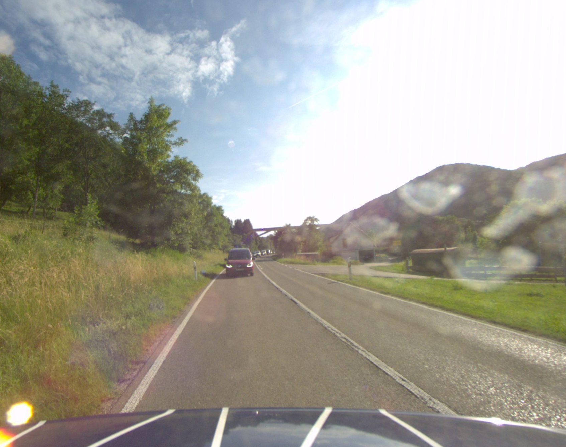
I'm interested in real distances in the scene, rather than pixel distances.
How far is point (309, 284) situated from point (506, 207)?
4438cm

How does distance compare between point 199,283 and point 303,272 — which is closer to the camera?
point 199,283

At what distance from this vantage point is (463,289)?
621 inches

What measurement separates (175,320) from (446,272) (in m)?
23.6

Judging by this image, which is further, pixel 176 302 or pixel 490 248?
pixel 490 248

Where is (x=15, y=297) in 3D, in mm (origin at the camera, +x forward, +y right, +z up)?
(5382, -5629, -1512)

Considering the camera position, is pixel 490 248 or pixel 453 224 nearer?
pixel 490 248

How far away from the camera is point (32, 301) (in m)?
5.58

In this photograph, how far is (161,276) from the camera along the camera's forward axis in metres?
13.3

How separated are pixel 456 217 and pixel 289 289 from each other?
80722 millimetres

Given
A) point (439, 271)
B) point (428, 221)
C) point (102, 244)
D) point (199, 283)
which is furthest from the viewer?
point (428, 221)

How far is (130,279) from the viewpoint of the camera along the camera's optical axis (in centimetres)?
1016

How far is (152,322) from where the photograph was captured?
6.23 m

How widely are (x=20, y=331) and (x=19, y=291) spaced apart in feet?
3.31

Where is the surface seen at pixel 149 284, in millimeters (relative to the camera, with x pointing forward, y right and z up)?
(11285, -5368, -2392)

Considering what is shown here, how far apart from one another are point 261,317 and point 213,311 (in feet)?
5.45

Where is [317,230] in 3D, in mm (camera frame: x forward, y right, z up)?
(60707, 5796, -1528)

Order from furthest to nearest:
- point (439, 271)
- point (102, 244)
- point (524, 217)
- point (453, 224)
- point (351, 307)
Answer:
point (453, 224) → point (524, 217) → point (439, 271) → point (102, 244) → point (351, 307)

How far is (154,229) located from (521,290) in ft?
71.5

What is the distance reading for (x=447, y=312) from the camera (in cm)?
815

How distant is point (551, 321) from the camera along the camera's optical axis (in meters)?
8.70

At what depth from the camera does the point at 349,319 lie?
7.29 m

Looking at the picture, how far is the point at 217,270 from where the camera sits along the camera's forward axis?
24075 millimetres
